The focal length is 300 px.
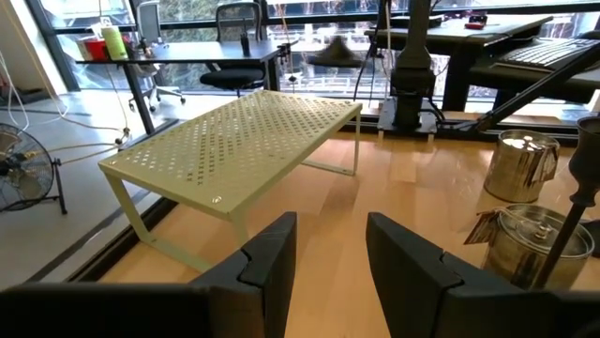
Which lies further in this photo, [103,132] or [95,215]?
[103,132]

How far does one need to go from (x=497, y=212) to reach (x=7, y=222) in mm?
2578

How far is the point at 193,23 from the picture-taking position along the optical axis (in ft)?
11.038

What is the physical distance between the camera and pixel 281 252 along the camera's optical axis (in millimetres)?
74

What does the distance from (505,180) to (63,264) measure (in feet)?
6.384

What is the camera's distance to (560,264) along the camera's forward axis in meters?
0.264

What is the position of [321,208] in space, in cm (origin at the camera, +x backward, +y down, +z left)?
(-48.2, 5.8, -2.9)

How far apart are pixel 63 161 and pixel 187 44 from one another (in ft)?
4.710

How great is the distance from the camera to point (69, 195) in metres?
2.092

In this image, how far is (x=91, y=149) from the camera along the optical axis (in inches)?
106.08

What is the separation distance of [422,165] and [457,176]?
0.218 feet

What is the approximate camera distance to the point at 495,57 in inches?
36.25

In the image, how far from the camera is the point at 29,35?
3523 millimetres

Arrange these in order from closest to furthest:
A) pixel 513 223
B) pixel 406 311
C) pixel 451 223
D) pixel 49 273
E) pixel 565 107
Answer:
pixel 406 311 < pixel 513 223 < pixel 451 223 < pixel 565 107 < pixel 49 273

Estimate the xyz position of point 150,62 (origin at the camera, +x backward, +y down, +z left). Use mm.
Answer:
(-2024, -736, 1024)

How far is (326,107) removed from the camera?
1.577 ft

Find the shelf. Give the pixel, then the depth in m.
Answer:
(234,141), 0.393 m

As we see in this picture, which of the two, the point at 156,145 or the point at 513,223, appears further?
the point at 156,145
